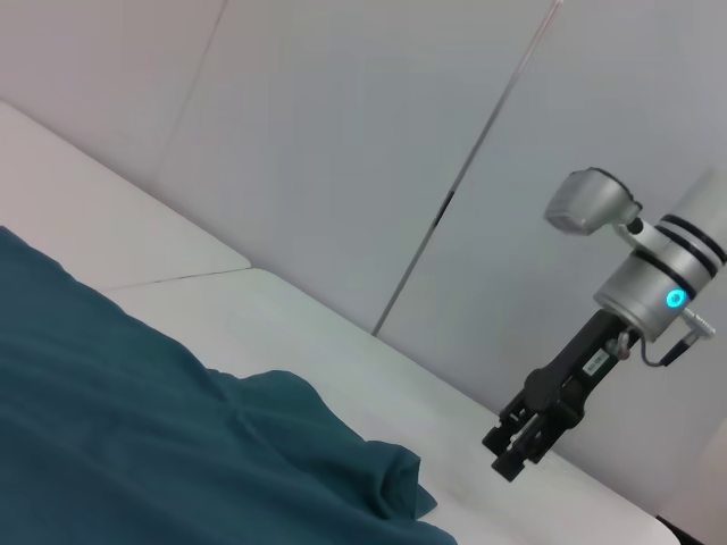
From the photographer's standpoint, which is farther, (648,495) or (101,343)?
(648,495)

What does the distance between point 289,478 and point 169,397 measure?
109 mm

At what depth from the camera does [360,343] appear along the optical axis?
0.816 m

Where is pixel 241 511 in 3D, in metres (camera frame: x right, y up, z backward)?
(-0.071, -0.147, -0.435)

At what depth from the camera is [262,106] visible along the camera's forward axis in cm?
88.4

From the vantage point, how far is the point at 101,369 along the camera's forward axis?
0.503m

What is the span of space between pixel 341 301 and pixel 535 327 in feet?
0.788

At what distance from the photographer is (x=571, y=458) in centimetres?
80.3

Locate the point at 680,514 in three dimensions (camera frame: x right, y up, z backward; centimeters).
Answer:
(116.4, -85.5, -250.1)

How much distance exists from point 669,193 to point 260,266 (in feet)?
1.619

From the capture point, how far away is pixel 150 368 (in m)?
0.539

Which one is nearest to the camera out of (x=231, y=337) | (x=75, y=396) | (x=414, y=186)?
(x=75, y=396)

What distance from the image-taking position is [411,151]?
0.826 meters

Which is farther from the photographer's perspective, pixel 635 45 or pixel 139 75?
pixel 139 75

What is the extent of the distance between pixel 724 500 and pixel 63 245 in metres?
2.504

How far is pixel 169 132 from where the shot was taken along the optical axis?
93.6 cm

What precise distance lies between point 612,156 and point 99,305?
0.543 m

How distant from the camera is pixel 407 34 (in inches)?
31.93

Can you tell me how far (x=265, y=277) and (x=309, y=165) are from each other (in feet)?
0.501

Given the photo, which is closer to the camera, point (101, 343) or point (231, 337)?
point (101, 343)

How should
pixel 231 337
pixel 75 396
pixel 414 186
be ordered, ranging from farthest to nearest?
1. pixel 414 186
2. pixel 231 337
3. pixel 75 396

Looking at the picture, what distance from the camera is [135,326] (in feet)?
1.930

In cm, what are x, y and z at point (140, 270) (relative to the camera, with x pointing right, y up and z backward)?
(-21.9, 0.6, -70.8)
